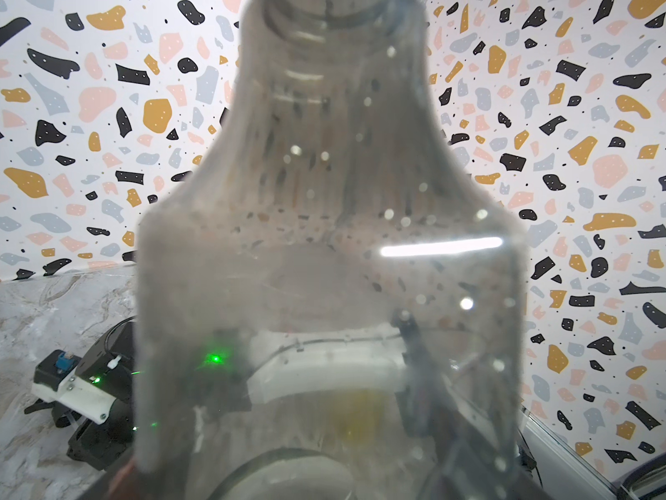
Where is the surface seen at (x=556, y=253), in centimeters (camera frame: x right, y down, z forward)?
(51.4, 0.9, 68.2)

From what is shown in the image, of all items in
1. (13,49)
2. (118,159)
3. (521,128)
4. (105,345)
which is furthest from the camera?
(521,128)

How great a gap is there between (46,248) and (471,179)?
986 mm

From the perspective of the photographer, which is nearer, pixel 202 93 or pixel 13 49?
pixel 13 49

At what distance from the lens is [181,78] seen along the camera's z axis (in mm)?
554

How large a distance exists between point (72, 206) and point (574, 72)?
41.87 inches

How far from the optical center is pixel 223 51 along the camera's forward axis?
0.583 m

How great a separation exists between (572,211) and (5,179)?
1106mm

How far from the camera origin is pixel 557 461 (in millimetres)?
653

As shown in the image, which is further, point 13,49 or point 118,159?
point 118,159

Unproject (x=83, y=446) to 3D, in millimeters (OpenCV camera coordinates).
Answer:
(-275, 202, 282)

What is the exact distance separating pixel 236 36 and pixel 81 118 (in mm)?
332

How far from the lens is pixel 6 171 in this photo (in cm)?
44.2

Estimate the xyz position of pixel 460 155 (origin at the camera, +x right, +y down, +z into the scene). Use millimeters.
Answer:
(345, -238, 796)

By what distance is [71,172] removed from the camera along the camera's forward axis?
50.4cm

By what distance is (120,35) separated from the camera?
0.463 metres

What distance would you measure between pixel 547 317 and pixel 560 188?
28.3cm

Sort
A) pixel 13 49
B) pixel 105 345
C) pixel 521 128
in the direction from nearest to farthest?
pixel 105 345 → pixel 13 49 → pixel 521 128

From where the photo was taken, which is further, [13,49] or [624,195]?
[624,195]

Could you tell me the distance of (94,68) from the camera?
45.9cm

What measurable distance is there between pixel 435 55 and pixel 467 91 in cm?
13.9

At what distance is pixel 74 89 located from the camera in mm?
453

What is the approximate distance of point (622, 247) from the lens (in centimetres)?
60.9
